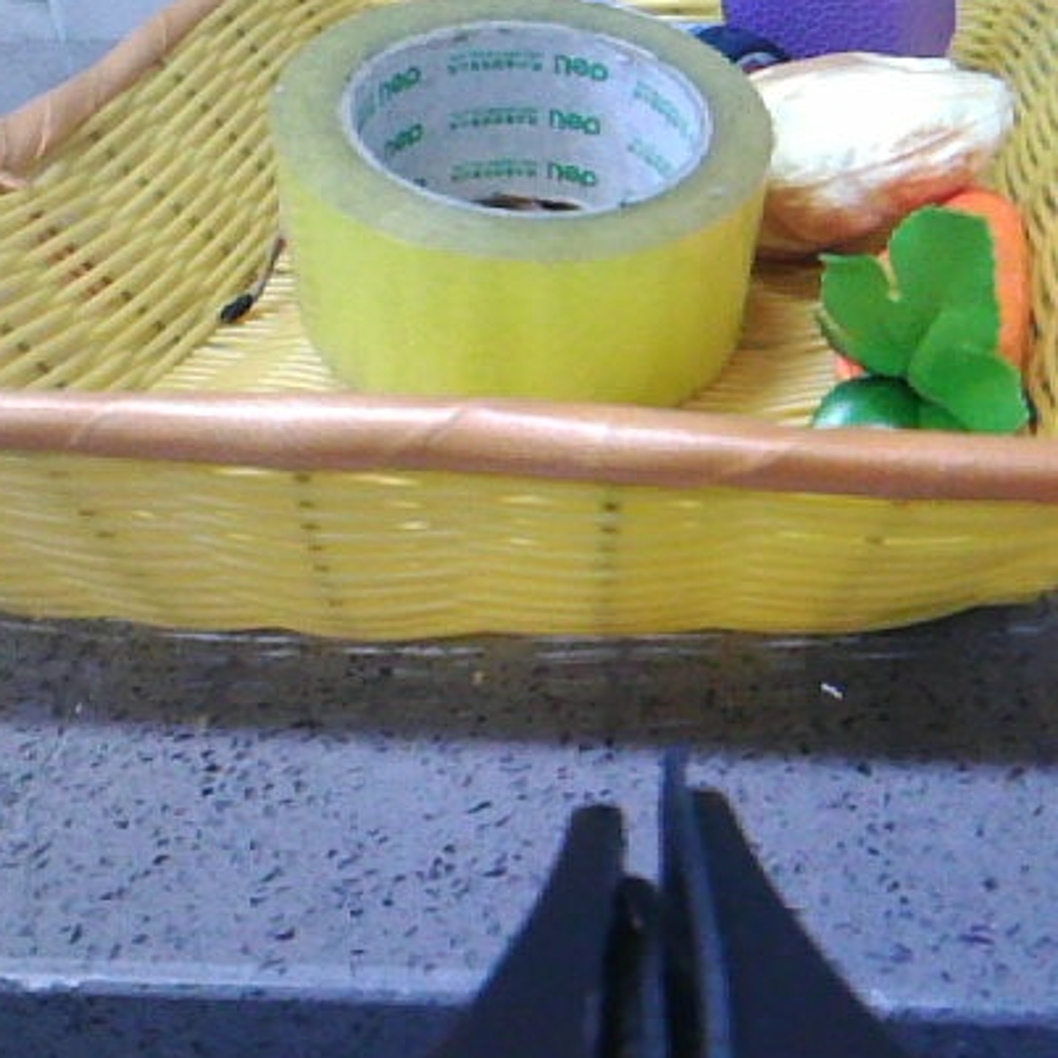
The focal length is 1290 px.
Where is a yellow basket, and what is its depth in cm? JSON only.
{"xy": [38, 432], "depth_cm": 19.4}
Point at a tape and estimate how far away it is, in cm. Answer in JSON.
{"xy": [522, 175], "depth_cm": 34.2}
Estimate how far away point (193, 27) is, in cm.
41.2
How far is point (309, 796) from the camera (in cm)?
21.2
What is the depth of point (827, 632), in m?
0.24
